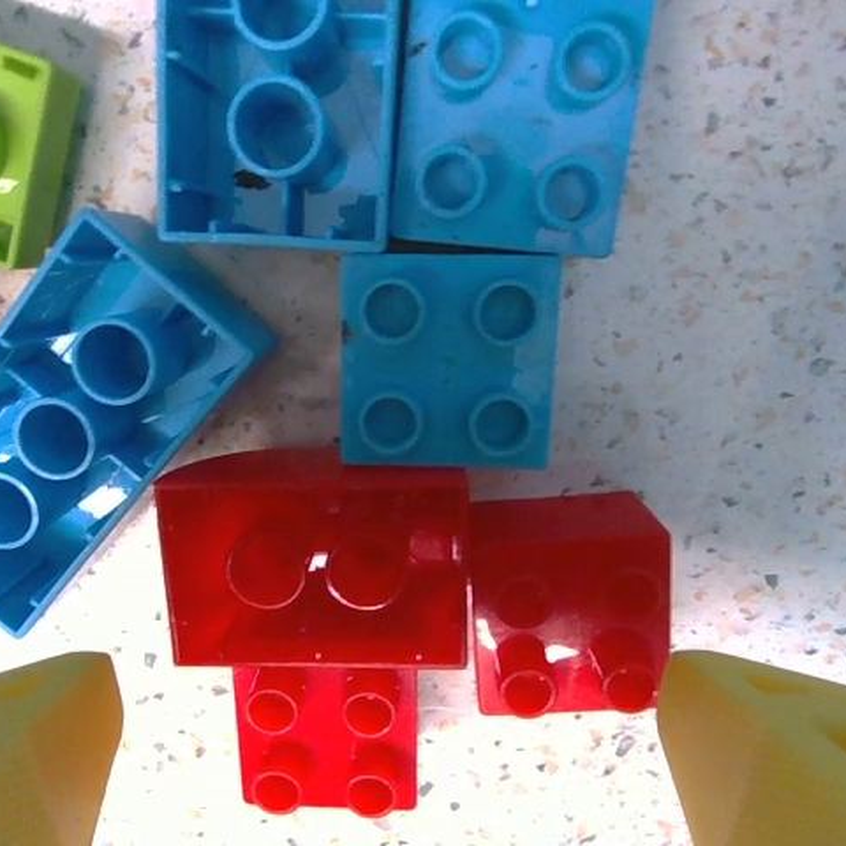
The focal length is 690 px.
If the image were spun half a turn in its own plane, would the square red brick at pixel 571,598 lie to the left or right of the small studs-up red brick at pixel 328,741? left
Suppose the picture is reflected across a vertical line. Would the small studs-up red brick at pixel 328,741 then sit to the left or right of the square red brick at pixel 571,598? right
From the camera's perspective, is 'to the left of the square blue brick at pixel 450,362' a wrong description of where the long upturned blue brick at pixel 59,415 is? no
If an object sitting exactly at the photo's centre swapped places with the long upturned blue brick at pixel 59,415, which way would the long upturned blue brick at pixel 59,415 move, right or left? right
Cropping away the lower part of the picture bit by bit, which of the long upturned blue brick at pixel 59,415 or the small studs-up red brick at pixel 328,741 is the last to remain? the long upturned blue brick
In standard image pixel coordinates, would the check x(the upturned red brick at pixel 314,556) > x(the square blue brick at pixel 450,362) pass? no
